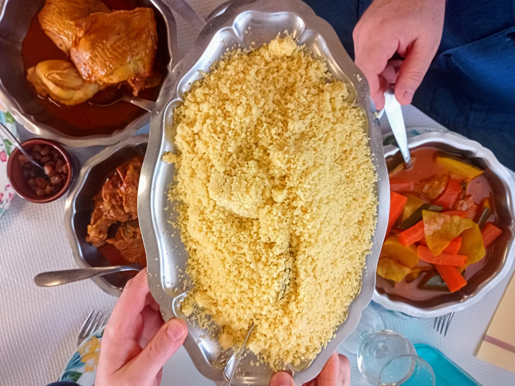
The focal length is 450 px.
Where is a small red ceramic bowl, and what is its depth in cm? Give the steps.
Position in the image: (22, 180)
Edge pixels: (7, 177), (72, 164)
Size in pixels = √((72 - 7)² + (177 - 164)²) = 66 px
True size ≈ 8.4 cm
Depth = focal length · true size / size in pixels = 450 · 8.4 / 66 = 57.3 cm
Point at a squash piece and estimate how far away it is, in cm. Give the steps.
Position in the image: (443, 229)
Edge pixels: (425, 235), (471, 220)
Size in pixels = √((471 - 425)² + (235 - 220)²) = 48 px
True size ≈ 6.7 cm
Depth = focal length · true size / size in pixels = 450 · 6.7 / 48 = 62.8 cm
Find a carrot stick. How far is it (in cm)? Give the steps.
Position in the image: (441, 257)
Edge pixels: (417, 252), (466, 262)
Size in pixels = √((466 - 417)² + (262 - 252)²) = 50 px
True size ≈ 7.0 cm
Depth = focal length · true size / size in pixels = 450 · 7.0 / 50 = 63.0 cm
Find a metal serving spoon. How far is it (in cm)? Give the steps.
Position in the image: (79, 274)
Edge pixels: (34, 280), (140, 266)
Size in pixels = √((140 - 34)² + (280 - 266)²) = 107 px
True size ≈ 13.7 cm
Depth = focal length · true size / size in pixels = 450 · 13.7 / 107 = 57.6 cm
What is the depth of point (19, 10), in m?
0.567
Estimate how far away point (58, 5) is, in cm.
55.9
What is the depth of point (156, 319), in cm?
59.9
